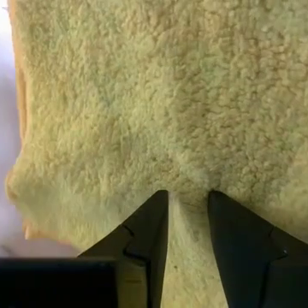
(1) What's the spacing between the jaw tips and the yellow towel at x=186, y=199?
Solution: About 5 mm
